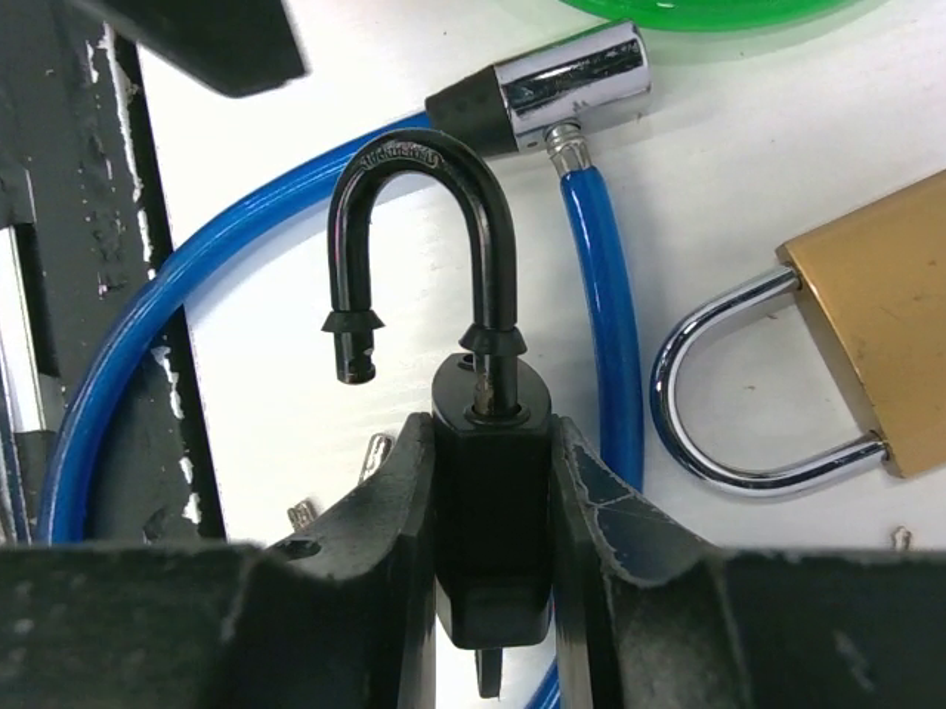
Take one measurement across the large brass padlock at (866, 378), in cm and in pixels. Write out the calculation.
Actual size ~ 6.5 cm
Endpoints: (802, 236), (910, 476)
Size in the image = sqrt((910 - 802)**2 + (476 - 236)**2) = 263 px
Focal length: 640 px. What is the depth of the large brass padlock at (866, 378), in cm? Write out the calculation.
Distance from the camera = focal length * actual size / size in the image = 640 * 6.5 / 263 = 15.8 cm
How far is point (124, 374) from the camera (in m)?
0.195
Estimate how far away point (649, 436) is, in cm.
17.8
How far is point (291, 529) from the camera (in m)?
0.192
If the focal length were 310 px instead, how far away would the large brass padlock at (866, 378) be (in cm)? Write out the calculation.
Distance from the camera = focal length * actual size / size in the image = 310 * 6.5 / 263 = 7.7 cm
